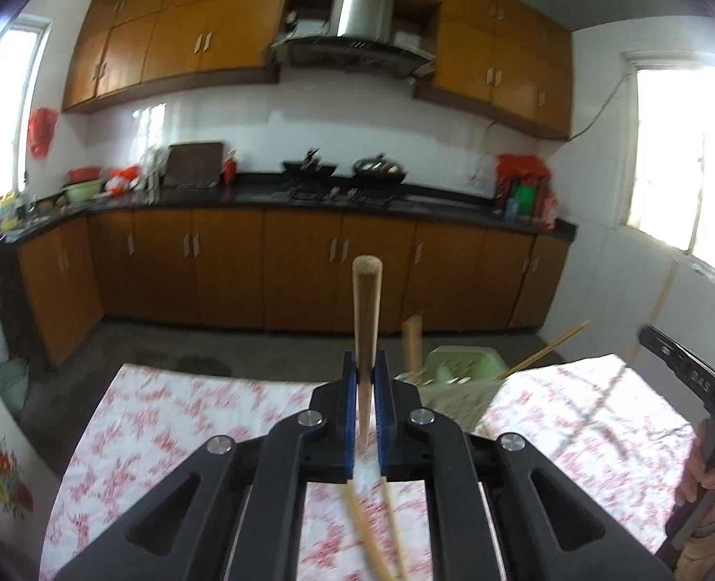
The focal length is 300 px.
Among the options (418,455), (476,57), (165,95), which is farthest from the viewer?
(165,95)

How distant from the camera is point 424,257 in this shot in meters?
1.450

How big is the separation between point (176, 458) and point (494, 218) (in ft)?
5.796

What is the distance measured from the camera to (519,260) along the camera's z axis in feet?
5.025

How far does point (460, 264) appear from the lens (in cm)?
149.7

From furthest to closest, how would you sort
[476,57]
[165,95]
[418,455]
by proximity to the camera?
1. [165,95]
2. [476,57]
3. [418,455]

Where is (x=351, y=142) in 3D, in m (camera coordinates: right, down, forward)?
(-0.038, -0.909, 1.654)

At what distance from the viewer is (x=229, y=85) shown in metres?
1.363

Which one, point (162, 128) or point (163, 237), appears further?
point (162, 128)

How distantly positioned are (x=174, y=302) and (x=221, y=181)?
77.7 cm

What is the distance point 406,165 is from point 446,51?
0.797 metres

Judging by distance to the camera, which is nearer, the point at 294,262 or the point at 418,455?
the point at 418,455

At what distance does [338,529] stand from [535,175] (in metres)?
2.133

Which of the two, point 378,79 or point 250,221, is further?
point 378,79

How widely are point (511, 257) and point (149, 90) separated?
2.421m

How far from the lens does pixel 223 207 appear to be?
3.946ft

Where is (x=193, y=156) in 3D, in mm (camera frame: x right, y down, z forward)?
(-1019, -826, 1478)

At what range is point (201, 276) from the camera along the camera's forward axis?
132.4cm

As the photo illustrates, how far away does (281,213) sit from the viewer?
4.130ft

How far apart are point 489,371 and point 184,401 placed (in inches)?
16.76

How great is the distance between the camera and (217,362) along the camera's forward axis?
1.297 meters

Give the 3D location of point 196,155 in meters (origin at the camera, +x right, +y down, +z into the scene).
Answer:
(-0.995, -0.826, 1.481)

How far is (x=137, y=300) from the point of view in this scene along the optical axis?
1.320 metres
